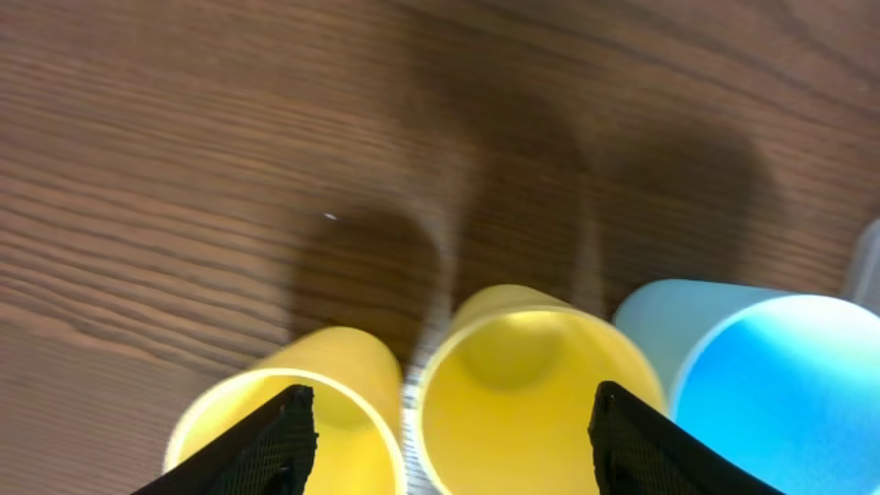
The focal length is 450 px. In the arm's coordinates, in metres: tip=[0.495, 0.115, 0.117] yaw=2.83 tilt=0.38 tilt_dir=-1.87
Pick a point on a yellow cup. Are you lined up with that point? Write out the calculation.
Yellow cup: pixel (337, 362)
Spot straight below the gripper: (441, 296)
Error right in the picture ≈ -0.037 m
Error up in the picture ≈ -0.013 m
Picture right, in the arm's axes = (cos(yaw), sin(yaw)) = (cos(2.83), sin(2.83)) = (-0.952, 0.307)
Picture up, in the arm's axes = (-sin(yaw), cos(yaw)) = (-0.307, -0.952)
Move = error right * picture right + error up * picture up = -0.037 * (-0.952, 0.307) + (-0.013) * (-0.307, -0.952) = (0.039, 0.001) m
New position = tip + move = (0.495, 0.115) + (0.039, 0.001) = (0.534, 0.116) m
Length of the move = sqrt(0.039^2 + 0.001^2) = 0.039 m
Lined up (within 0.02 m)? 0.039 >= 0.02, so no
